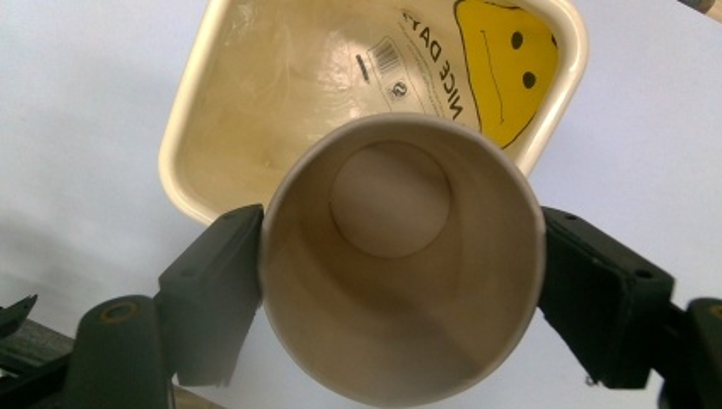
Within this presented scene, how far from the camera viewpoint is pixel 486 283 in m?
0.105

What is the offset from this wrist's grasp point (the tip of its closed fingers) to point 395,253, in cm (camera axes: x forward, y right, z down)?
(5.7, 0.7, 1.6)

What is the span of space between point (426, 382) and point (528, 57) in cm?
16.1

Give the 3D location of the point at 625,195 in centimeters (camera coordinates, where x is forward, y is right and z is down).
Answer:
(31.1, 22.4, -0.8)

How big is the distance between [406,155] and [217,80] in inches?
4.11

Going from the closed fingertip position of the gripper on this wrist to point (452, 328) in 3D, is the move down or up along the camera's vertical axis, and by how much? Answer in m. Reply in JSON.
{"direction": "down", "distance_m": 0.028}

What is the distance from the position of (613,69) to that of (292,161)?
0.268 meters

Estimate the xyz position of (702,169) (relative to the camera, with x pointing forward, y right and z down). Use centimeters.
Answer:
(30.3, 28.2, -2.8)

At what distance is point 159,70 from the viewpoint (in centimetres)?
30.6

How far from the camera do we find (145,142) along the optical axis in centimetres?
31.9

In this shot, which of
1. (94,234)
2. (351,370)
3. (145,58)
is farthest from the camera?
(94,234)

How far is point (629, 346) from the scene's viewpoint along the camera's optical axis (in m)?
0.067

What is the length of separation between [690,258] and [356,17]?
1.135ft

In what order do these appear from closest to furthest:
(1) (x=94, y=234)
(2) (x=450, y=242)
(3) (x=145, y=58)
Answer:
1. (2) (x=450, y=242)
2. (3) (x=145, y=58)
3. (1) (x=94, y=234)

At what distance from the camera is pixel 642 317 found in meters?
0.064

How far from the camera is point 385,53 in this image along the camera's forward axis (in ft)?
0.946

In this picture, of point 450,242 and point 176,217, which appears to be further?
point 176,217

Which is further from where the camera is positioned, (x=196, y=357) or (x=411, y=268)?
(x=411, y=268)

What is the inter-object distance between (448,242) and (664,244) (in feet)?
0.918

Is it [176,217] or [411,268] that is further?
[176,217]

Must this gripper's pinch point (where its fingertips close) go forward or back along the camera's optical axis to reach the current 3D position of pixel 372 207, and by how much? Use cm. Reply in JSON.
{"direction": "forward", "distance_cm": 5.4}

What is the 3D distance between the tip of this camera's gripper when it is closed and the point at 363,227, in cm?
5.6

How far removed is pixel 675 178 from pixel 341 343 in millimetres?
343

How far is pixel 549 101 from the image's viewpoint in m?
0.158

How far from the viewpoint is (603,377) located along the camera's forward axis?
7.1 centimetres

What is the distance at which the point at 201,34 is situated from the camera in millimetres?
167

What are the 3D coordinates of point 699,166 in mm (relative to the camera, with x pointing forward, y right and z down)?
(303, 279, -31)
